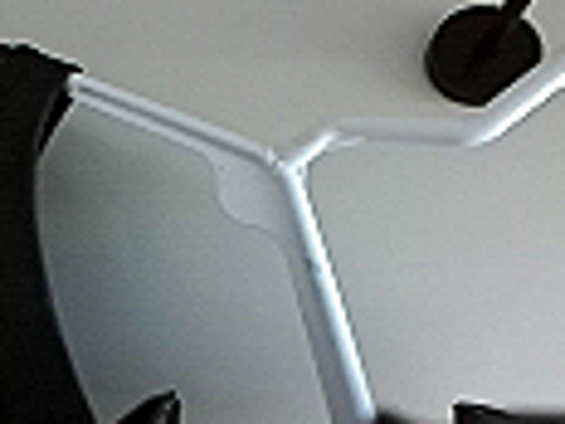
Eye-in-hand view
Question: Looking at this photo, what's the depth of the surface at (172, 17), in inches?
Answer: 9.5 inches.

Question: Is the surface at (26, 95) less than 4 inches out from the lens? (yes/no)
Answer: No.

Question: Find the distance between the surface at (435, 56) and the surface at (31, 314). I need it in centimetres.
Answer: 20.5 centimetres.

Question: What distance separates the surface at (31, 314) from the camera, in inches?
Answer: 5.0 inches.

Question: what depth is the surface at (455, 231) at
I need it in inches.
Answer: 7.8 inches.

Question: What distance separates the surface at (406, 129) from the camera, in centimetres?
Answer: 21.2 centimetres.

